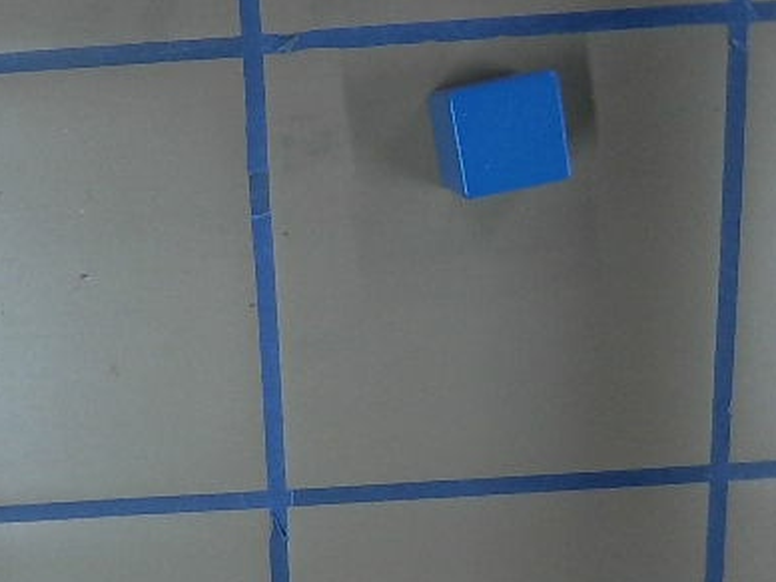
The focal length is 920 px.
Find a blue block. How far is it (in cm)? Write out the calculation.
Position in the image: (497, 128)
Edge pixels: (492, 83), (510, 189)
Apparent size = √((510 - 492)² + (189 - 83)²) = 108 px
Real size ≈ 4.8 cm
Depth = focal length × real size / apparent size = 920 × 4.8 / 108 = 40.9 cm
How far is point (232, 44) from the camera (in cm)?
45.6
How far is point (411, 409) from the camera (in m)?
0.49
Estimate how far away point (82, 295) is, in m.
0.48
